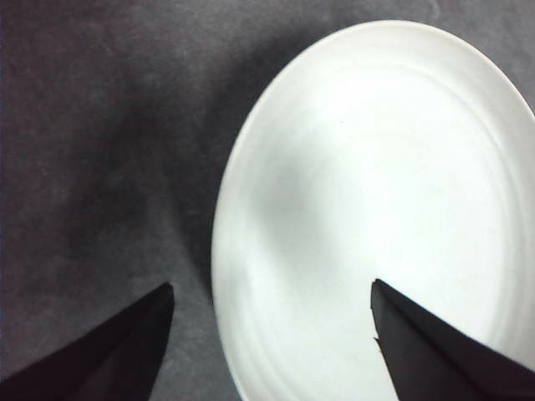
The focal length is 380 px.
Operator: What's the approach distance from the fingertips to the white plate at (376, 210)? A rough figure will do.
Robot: 7 centimetres
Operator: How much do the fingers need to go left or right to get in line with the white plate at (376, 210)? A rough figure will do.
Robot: right by 5 centimetres
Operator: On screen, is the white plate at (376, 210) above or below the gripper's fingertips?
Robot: above
